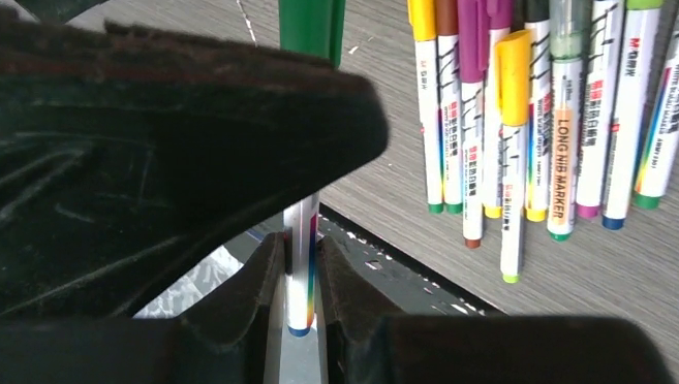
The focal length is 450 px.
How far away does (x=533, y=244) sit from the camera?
255 millimetres

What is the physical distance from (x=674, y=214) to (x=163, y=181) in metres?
0.23

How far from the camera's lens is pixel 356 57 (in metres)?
0.25

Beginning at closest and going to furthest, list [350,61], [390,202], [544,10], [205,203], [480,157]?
[205,203] → [544,10] → [480,157] → [350,61] → [390,202]

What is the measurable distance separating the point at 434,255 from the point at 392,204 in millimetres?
43

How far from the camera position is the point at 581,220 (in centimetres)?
23.5

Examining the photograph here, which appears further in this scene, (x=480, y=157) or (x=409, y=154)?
(x=409, y=154)

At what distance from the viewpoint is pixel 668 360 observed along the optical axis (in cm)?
24.9

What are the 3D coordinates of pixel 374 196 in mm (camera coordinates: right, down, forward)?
(22, 3, 296)

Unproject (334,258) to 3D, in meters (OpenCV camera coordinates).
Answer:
(-0.001, 0.017, 0.113)

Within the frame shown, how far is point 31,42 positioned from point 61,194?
19 mm

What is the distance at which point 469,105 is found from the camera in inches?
8.73

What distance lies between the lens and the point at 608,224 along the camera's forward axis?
220mm

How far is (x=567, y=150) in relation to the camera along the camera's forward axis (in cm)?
21.0

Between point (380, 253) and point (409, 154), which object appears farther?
point (380, 253)

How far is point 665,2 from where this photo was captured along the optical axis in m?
0.18

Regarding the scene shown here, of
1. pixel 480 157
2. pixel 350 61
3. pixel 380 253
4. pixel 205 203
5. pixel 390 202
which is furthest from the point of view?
pixel 380 253

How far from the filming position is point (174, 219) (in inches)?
2.35

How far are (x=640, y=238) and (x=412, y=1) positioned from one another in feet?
0.52

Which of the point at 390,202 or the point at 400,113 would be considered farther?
the point at 390,202

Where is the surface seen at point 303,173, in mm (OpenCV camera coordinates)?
(-5, -2, 59)
